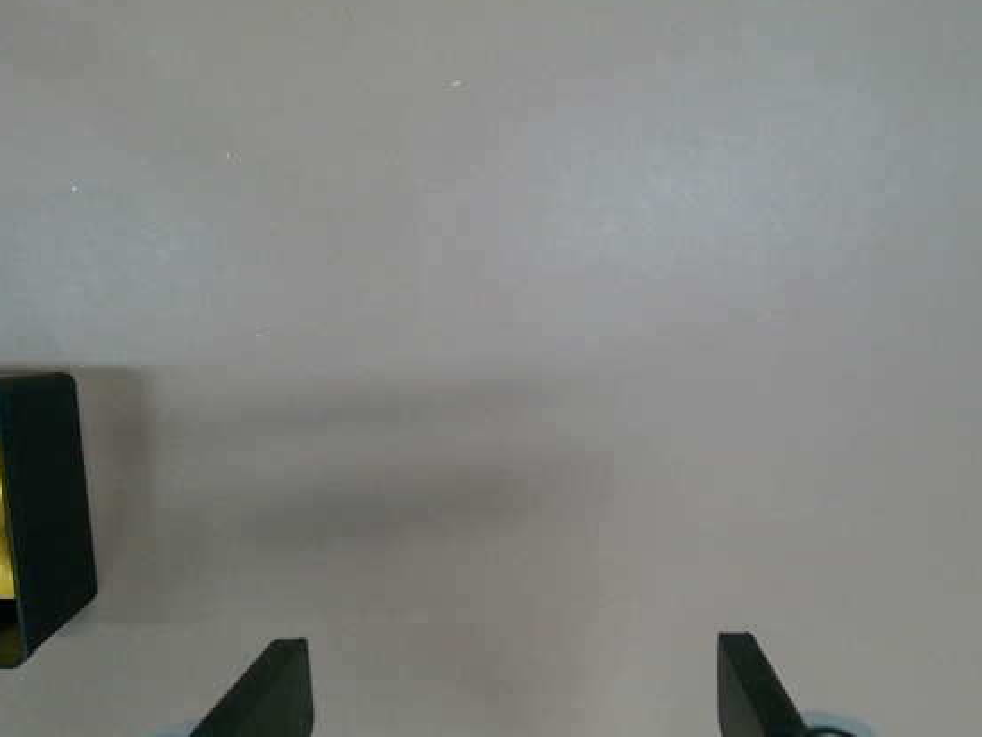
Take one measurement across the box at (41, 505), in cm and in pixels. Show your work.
Real size ≈ 23.0 cm
Opposite edges: (41, 372), (41, 644)
Size in pixels = 644 - 372 = 272 px
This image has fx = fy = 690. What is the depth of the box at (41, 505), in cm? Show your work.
Distance from the camera = focal length * real size / size in pixels = 690 * 23.0 / 272 = 58.3 cm
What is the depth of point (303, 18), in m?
0.572
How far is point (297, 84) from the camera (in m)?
0.581
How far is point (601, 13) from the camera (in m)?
0.566
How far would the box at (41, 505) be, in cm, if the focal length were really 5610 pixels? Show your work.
Distance from the camera = focal length * real size / size in pixels = 5610 * 23.0 / 272 = 474.4 cm
